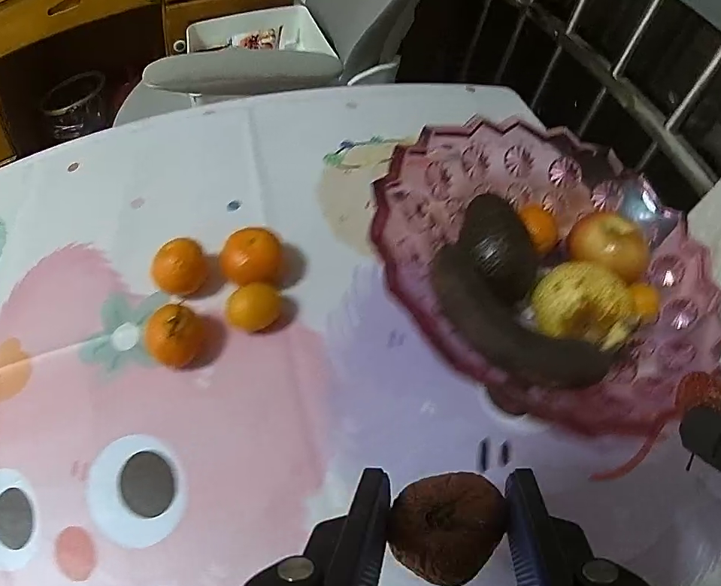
Can you tell how far point <218, 103> is from the camera? Reply in plain English. Estimated at 454 mm.
which of point <84, 563> and point <249, 171> does the camera see from farther away
Reply in plain English. That would be point <249, 171>.
Looking from the camera, how much further away is point <119, 71> than point <125, 549>? Reply in plain English. Looks like 1057 mm.
What is the Euclidean distance between point <84, 563> and point <119, 71>? Reply in plain English. The distance is about 1546 mm.
What's the as-the-crow-flies distance from point <613, 311> to point <661, 381>? Reply in plain English. Looks like 61 mm.
